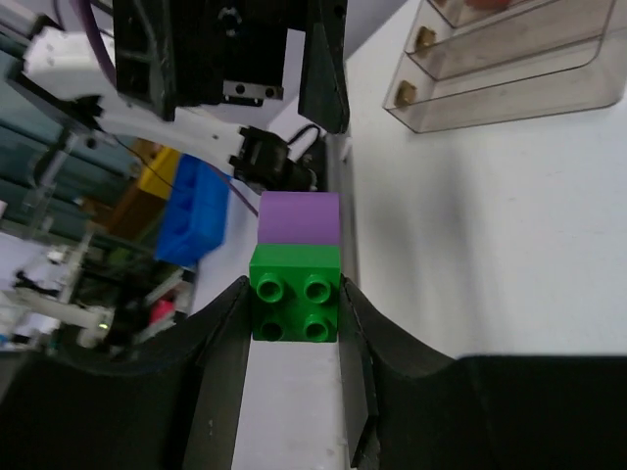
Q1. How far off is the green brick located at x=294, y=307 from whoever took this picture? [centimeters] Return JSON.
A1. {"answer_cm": 13.5}

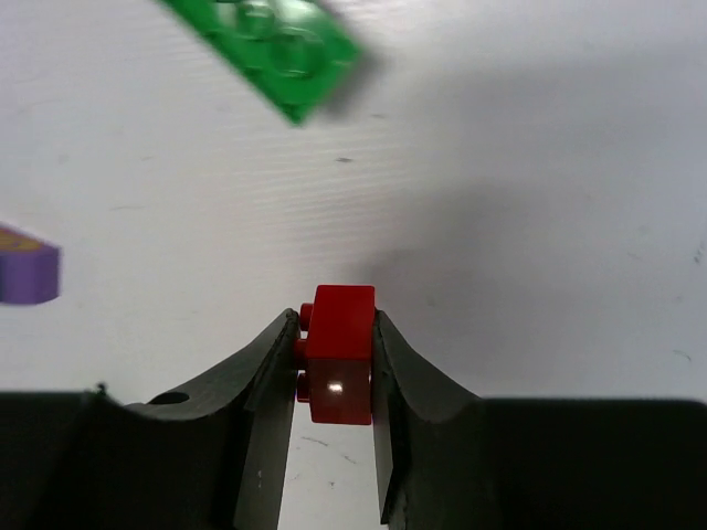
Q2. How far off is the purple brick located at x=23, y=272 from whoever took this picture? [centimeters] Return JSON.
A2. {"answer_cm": 20.7}

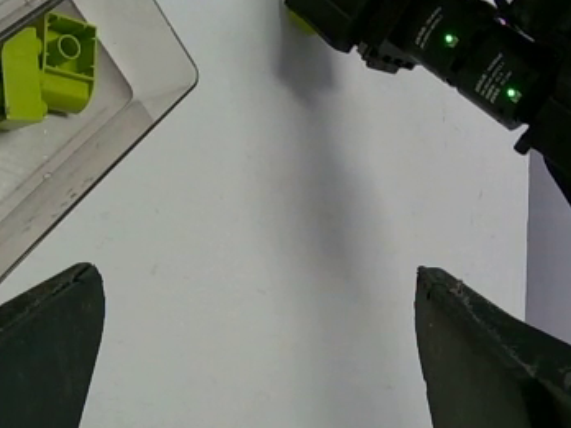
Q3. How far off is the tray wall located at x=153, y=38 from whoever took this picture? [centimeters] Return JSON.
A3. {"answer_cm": 36.4}

